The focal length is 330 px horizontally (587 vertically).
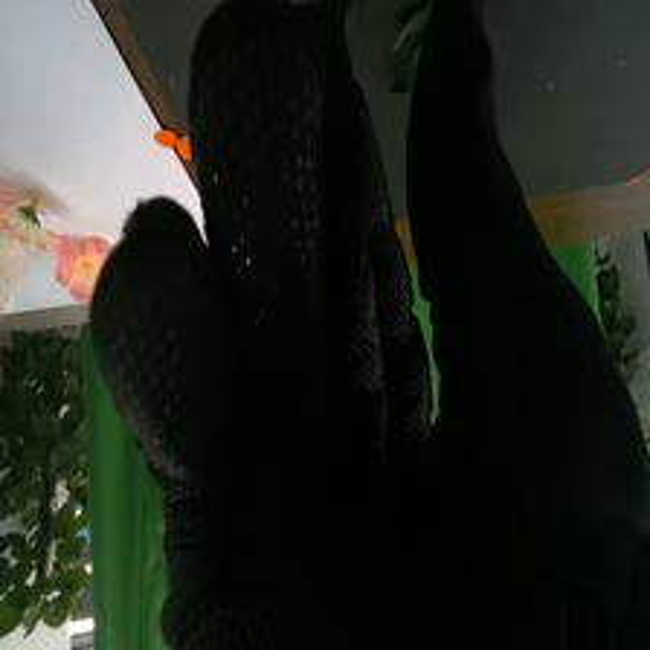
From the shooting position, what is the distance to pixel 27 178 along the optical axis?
21.6cm

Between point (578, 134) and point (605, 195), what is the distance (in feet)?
0.458

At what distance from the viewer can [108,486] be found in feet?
4.047

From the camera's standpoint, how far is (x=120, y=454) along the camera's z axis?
4.150 ft

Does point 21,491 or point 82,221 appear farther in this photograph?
point 21,491

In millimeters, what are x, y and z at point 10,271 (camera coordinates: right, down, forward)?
(-244, -22, 250)

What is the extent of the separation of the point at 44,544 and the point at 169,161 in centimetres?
325.9

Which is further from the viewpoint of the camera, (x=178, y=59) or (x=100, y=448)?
(x=100, y=448)

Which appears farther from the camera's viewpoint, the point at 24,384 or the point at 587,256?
the point at 24,384

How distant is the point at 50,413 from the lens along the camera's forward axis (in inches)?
101.46

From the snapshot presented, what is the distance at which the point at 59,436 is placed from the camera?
2604 millimetres

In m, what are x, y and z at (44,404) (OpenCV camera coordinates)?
(-2.231, 0.363, 2.559)

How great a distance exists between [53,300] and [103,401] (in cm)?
106.4

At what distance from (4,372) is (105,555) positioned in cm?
201.8

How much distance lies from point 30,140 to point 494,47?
274mm

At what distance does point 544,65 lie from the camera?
0.203 meters

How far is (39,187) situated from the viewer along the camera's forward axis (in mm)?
223

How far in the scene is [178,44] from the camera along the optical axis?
15.9 centimetres

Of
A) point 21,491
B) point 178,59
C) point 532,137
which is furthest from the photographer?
point 21,491

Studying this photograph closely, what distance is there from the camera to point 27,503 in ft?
8.082

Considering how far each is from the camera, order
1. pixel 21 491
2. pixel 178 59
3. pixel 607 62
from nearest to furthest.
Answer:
pixel 178 59 → pixel 607 62 → pixel 21 491

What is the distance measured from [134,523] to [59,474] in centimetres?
193.8

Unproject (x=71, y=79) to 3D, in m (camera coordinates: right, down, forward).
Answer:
(-0.131, -0.069, 0.165)
